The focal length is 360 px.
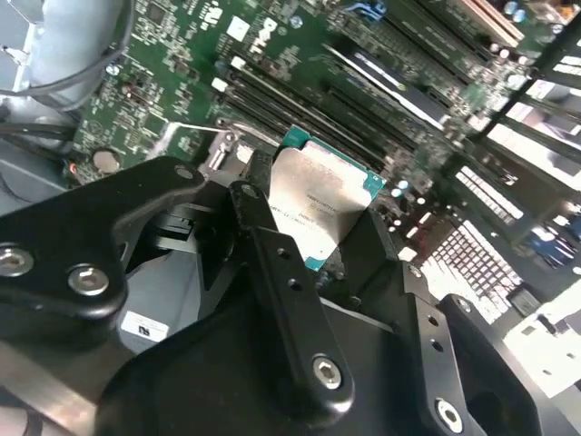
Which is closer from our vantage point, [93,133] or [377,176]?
[377,176]

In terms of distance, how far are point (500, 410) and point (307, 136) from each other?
0.101 metres

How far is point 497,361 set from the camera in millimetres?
93

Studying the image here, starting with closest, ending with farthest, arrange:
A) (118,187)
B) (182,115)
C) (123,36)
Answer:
1. (118,187)
2. (123,36)
3. (182,115)

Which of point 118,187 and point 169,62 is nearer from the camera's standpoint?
point 118,187

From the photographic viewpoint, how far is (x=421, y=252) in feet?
1.077

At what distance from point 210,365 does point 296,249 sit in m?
0.037

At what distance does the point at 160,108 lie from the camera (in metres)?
0.284

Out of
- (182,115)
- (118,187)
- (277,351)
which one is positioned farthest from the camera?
(182,115)

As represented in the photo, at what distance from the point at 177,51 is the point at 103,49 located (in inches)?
2.37

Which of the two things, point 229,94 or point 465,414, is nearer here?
point 465,414

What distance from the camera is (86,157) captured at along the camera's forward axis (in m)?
0.302

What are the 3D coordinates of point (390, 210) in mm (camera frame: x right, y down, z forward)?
(95, -5, 335)

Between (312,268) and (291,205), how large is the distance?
0.032m

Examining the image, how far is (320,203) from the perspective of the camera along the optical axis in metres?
0.145

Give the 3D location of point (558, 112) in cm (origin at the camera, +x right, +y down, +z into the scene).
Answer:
(18.7, -7.2, 24.7)

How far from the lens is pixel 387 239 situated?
0.444 ft

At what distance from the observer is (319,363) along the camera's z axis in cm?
6.3

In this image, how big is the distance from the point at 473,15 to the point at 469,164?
0.111m

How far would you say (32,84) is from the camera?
0.285 m

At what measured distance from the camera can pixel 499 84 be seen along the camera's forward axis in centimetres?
28.4

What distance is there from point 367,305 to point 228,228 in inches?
2.07

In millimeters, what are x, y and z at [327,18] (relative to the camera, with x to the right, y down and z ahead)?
(27, -142, 257)
